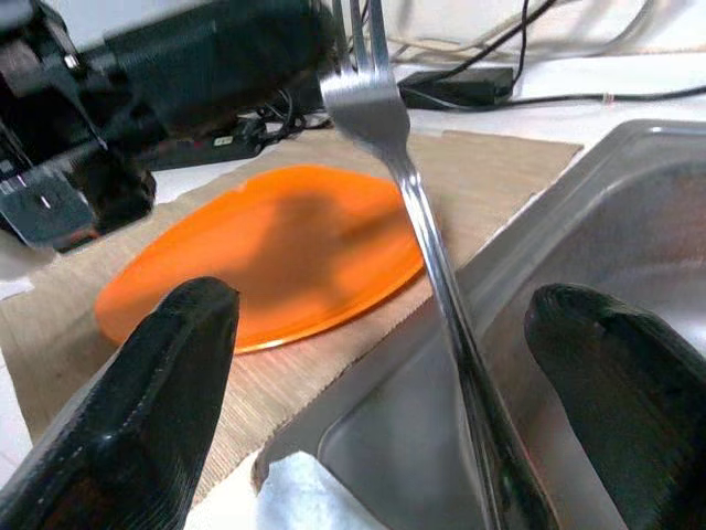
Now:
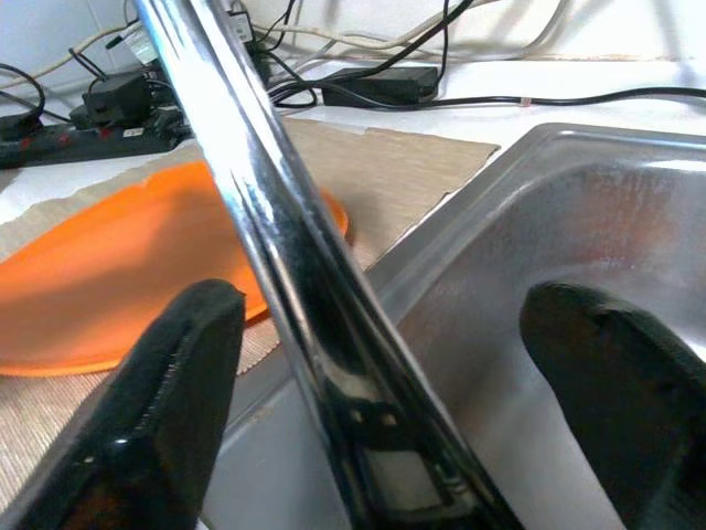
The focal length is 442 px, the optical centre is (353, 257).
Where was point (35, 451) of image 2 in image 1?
hidden
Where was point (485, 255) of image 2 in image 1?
[573, 254]
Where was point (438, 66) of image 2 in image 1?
[514, 66]
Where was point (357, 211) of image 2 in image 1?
[444, 212]
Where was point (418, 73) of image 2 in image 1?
[494, 74]
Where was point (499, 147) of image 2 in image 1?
[582, 146]
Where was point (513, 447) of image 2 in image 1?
hidden
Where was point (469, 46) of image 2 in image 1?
[547, 45]
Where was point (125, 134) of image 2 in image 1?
[215, 142]
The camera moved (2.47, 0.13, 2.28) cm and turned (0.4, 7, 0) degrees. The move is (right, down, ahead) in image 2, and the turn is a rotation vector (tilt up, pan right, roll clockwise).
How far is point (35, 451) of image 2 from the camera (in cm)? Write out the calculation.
Same point in image 1: hidden, so can't triangulate
Estimated depth ≈ 17.4 cm
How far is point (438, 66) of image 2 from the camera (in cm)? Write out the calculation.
Same point in image 1: (514, 66)
Lens distortion: small
Without the rotation = (514, 66) rotated by (-0.4, -7, 0) degrees = (455, 76)
Disparity in x = 455 − 438 = 17 px
Pixels from centre = 455 − 353 = 102 px
Depth = (focal length × move right − pixels from centre × move ahead) / disparity = (442 × 2.47 − 102 × 2.28) / 17 = (1091.74 − 232.56) / 17 = 859.18 / 17 = 50.5 cm
